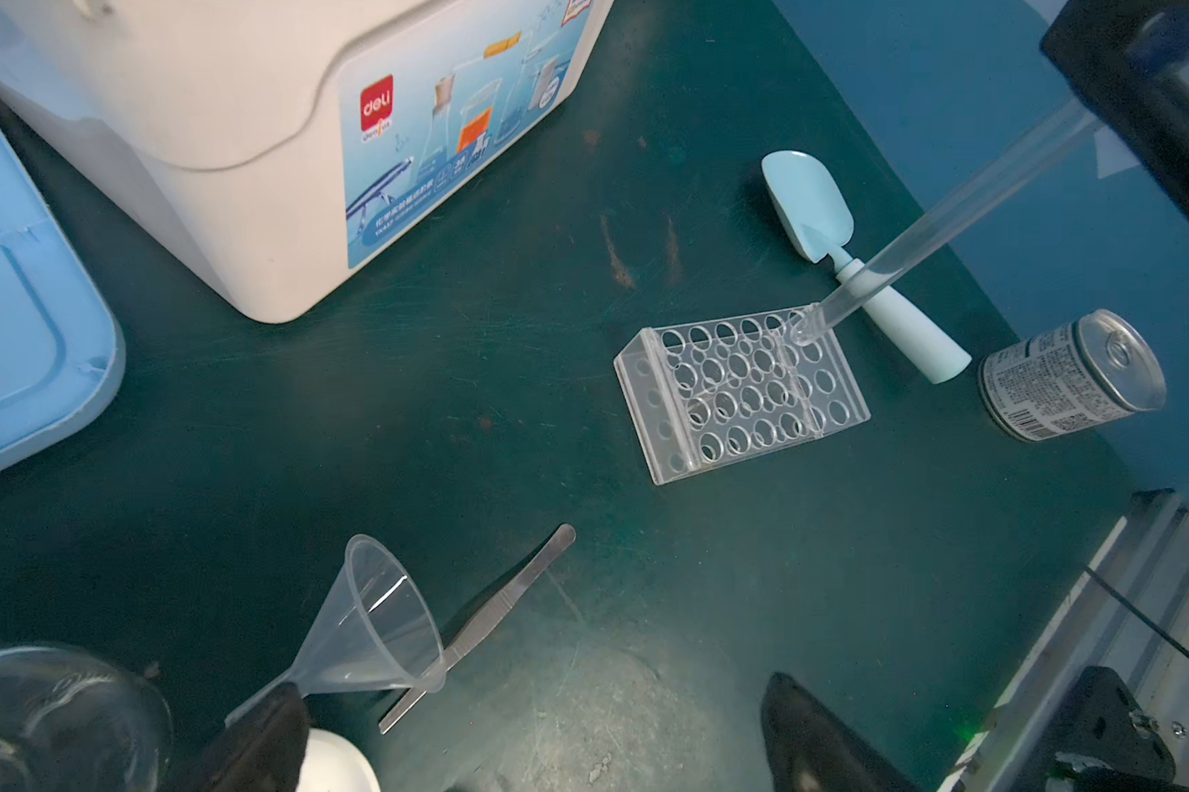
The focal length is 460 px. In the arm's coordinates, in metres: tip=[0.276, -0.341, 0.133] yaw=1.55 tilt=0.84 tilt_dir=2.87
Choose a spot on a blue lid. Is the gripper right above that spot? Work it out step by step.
Blue lid: pixel (5, 349)
Where the gripper would land: (452, 643)
Gap right in the picture ≈ -0.184 m
Gap up in the picture ≈ 0.106 m
Picture right, in the arm's axes = (cos(yaw), sin(yaw)) = (cos(1.55), sin(1.55)) = (0.021, 1.000)
Picture up, in the arm's axes = (-sin(yaw), cos(yaw)) = (-1.000, 0.021)
Move = gap right · picture right + gap up · picture up = -0.184 · (0.021, 1.000) + 0.106 · (-1.000, 0.021) = (-0.110, -0.182) m
Target = tip + move = (0.276, -0.341) + (-0.110, -0.182) = (0.166, -0.523) m
Distance to move = √((-0.110)² + (-0.182)²) = 0.213 m
Lined up (within 0.02 m)? 0.213 ≥ 0.02, so no
